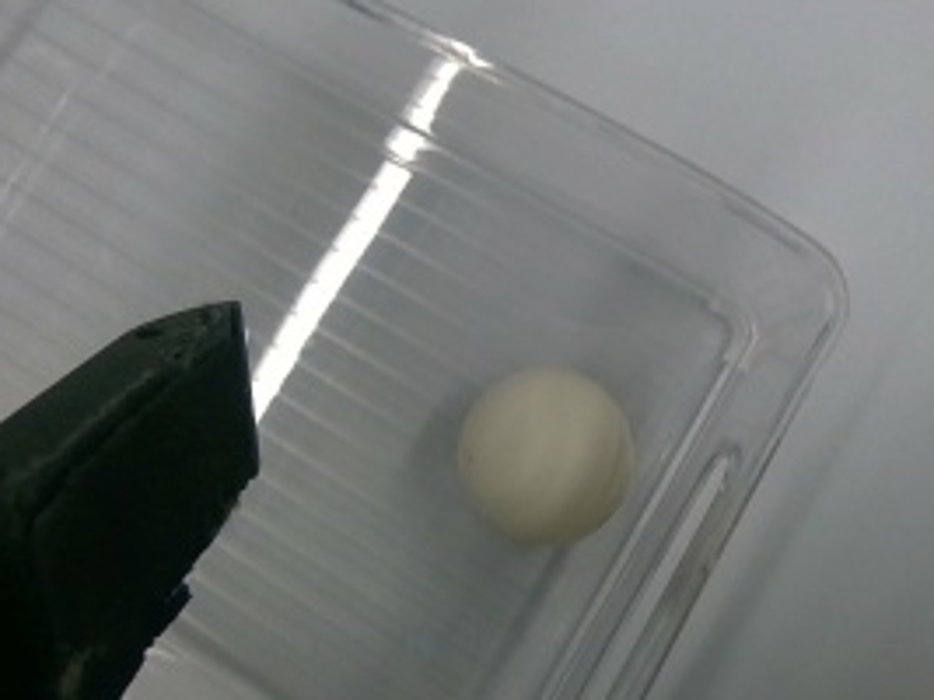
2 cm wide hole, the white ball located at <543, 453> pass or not no
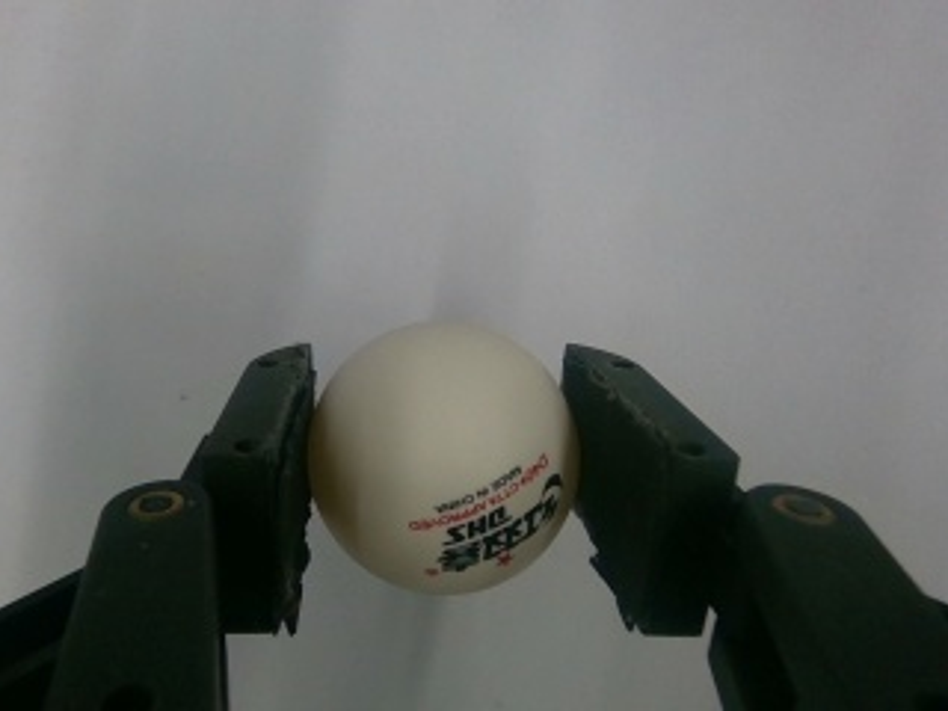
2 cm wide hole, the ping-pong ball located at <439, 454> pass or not no
